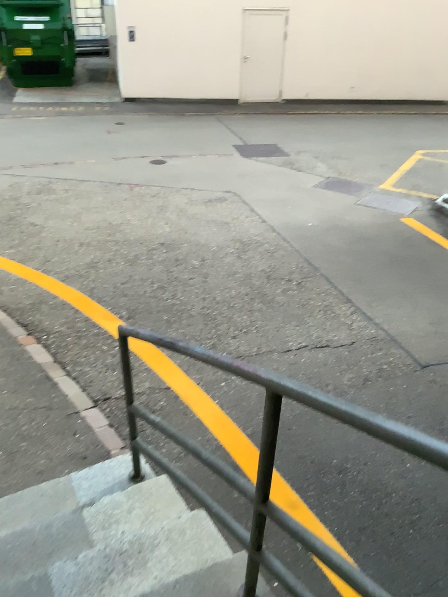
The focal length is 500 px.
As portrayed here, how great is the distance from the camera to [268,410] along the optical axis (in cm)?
126

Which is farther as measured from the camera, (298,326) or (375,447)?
(298,326)

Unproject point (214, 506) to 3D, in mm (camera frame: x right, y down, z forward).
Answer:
(-30, 758, 1756)

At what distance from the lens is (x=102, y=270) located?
4691 mm

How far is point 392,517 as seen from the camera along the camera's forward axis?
98.7 inches

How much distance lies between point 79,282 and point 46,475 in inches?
87.7

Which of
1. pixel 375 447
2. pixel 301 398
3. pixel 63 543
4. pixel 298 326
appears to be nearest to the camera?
pixel 301 398

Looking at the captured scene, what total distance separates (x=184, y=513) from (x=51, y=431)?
1.13m

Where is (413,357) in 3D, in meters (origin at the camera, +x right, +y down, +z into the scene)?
(1.39, 0.47, 3.63)

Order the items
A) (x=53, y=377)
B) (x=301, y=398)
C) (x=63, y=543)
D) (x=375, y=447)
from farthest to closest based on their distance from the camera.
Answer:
(x=53, y=377) > (x=375, y=447) > (x=63, y=543) > (x=301, y=398)

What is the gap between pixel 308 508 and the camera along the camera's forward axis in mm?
2537

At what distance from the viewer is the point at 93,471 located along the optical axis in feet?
8.56

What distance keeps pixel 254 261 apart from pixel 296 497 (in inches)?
107

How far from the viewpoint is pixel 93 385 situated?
133 inches

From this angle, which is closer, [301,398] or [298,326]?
[301,398]

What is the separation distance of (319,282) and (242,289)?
737mm

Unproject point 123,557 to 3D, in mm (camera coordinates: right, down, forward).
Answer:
(-390, 1041, 1944)

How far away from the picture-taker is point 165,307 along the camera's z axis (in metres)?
4.21

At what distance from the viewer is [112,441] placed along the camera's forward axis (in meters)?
2.87

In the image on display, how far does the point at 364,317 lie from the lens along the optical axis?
411 centimetres

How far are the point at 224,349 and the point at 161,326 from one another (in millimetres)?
611

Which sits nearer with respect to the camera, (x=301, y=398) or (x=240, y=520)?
(x=301, y=398)

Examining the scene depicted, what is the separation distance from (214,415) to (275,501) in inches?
34.9
